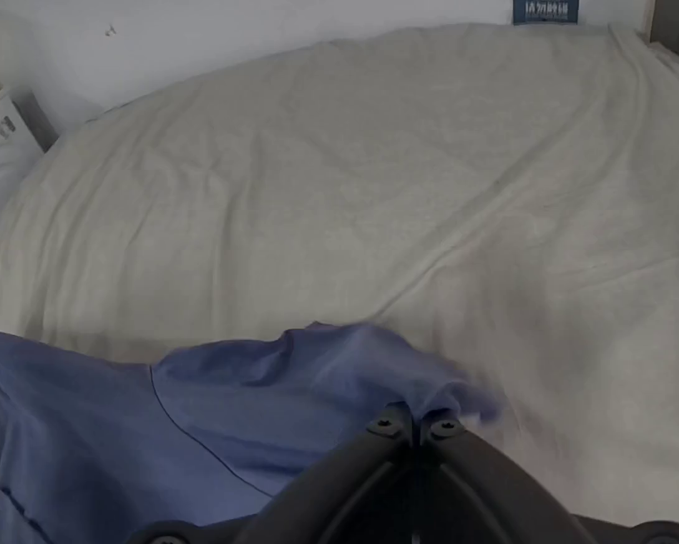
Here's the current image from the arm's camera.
Q: what is distance of the surface at (318, 170) to the camera
Reply in plain English.
A: 42.1 centimeters or so.
Q: Of the surface at (568, 91) and the surface at (578, 390), which is a longer way from the camera? Reply in plain English.
A: The surface at (568, 91) lies farther out.
Q: Report the point-to-point distance between the surface at (138, 326) and the surface at (371, 126). Reply in plain English.
A: Roughly 38.2 centimeters.
Q: The surface at (138, 326) is how far from the camera? Reply in plain English.
A: It's about 36.3 centimeters away.
